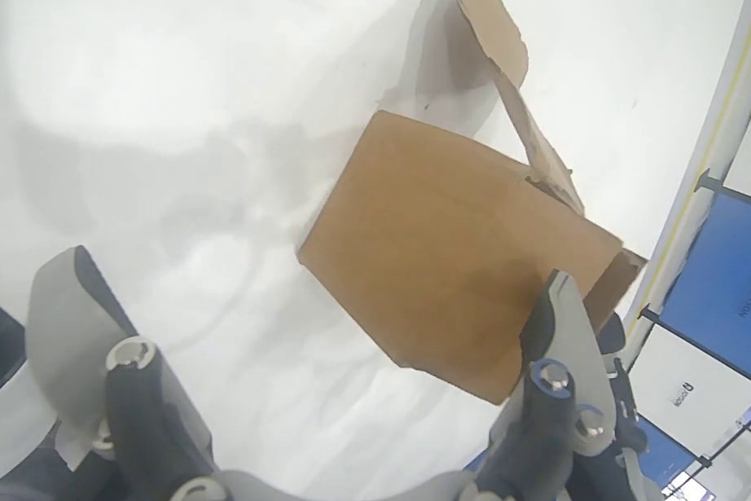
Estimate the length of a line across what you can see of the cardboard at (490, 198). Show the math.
Actual size ~ 12.5 cm
Edges: (370, 121), (627, 287)
Size in pixels = sqrt((627 - 370)**2 + (287 - 121)**2) = 306 px
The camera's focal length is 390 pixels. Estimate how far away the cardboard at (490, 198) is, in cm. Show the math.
Depth = focal length * actual size / size in pixels = 390 * 12.5 / 306 = 15.9 cm
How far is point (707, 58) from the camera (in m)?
0.35
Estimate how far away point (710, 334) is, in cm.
307.6
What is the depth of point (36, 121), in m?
0.11
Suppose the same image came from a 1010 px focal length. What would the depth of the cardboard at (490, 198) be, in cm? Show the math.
Depth = focal length * actual size / size in pixels = 1010 * 12.5 / 306 = 41.3 cm
